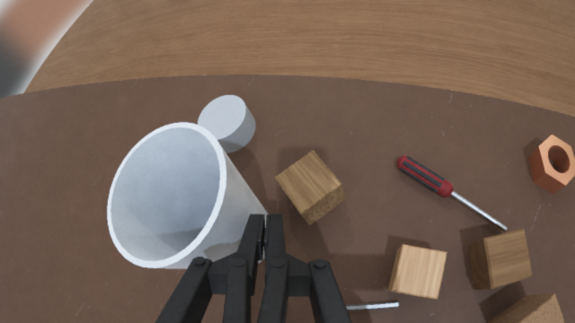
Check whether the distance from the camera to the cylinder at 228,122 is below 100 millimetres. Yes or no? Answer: no
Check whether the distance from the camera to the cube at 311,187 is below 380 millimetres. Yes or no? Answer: yes
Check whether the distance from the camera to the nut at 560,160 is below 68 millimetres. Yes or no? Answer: no
